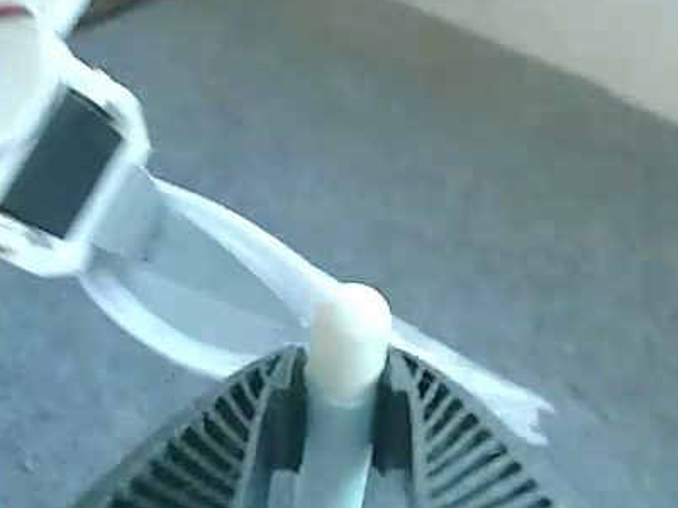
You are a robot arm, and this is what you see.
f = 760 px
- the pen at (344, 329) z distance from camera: 12 centimetres
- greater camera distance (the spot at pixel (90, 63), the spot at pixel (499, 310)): The spot at pixel (90, 63)
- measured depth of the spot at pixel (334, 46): 65 centimetres
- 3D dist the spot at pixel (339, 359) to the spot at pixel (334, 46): 56 centimetres
